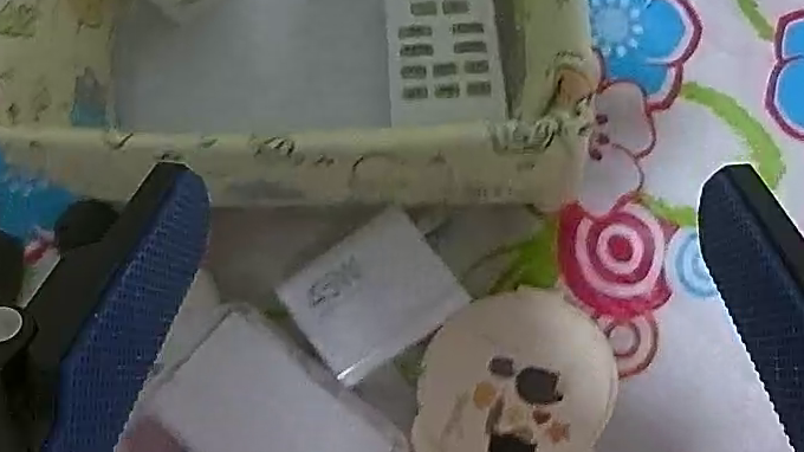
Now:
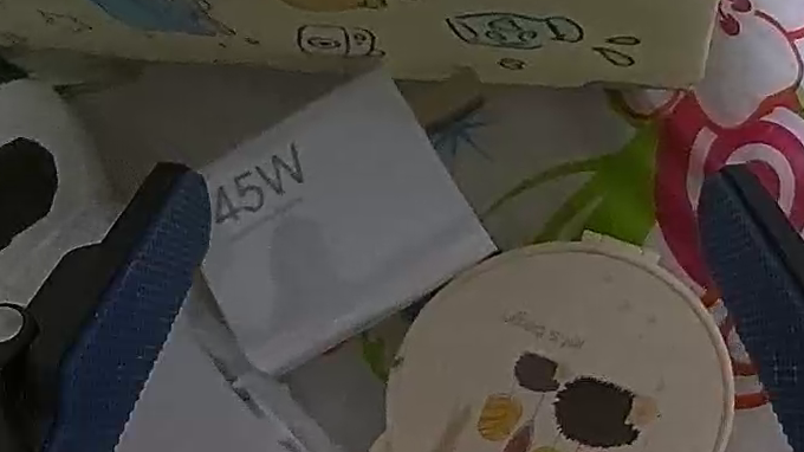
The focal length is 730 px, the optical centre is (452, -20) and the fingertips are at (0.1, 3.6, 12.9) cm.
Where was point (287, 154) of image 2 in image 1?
[349, 263]
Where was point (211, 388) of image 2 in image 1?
[322, 401]
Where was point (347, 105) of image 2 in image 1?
[378, 230]
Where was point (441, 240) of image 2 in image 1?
[440, 300]
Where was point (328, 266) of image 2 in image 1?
[377, 322]
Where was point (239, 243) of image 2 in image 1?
[326, 316]
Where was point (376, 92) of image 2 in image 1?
[394, 220]
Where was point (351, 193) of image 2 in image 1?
[387, 281]
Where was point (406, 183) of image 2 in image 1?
[416, 272]
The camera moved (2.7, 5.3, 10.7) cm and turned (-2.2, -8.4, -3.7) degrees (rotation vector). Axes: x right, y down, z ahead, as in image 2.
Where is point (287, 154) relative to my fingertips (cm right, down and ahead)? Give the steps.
Same point in image 1: (349, 263)
Lens distortion: significant, but it mostly cancels in the depth
With the camera's turn undone = (349, 263) rotated by (2.2, 8.4, 3.7) degrees = (441, 225)
Shift in x = 441 - 287 = 154 px
Pixels from centre = 441 - 452 = -11 px
Depth = (focal length * move right - pixels from centre * move ahead) / shift = (730 * 2.7 - (-11) * 10.7) / 154 = (1971 - (-117.7)) / 154 = 2088.7 / 154 = 13.6 cm
Right of the camera ≈ -3.2 cm
Down from the camera ≈ 3.4 cm
Offset = (right, down, depth) - fingertips = (-3.2, 3.4, 13.6) - (0.1, 3.6, 12.9) = (-3.3, -0.2, 0.7) cm
If I closed now, would that point be between the fingertips? maybe
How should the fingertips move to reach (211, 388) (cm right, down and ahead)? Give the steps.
Same point in image 1: (322, 401)
Lens distortion: significant, but it mostly cancels in the depth
With the camera's turn undone = (322, 401) rotated by (2.2, 8.4, 3.7) degrees = (407, 352)
Shift in x = 407 - 211 = 196 px
Pixels from centre = 407 - 452 = -45 px
Depth = (focal length * move right - pixels from centre * move ahead) / shift = (730 * 2.7 - (-45) * 10.7) / 196 = (1971 - (-481.5)) / 196 = 2452.5 / 196 = 12.5 cm
Right of the camera ≈ -4.9 cm
Down from the camera ≈ 8.3 cm
Offset = (right, down, depth) - fingertips = (-4.9, 8.3, 12.5) - (0.1, 3.6, 12.9) = (-5.0, 4.7, -0.4) cm
If I closed now, would that point be between the fingertips? no
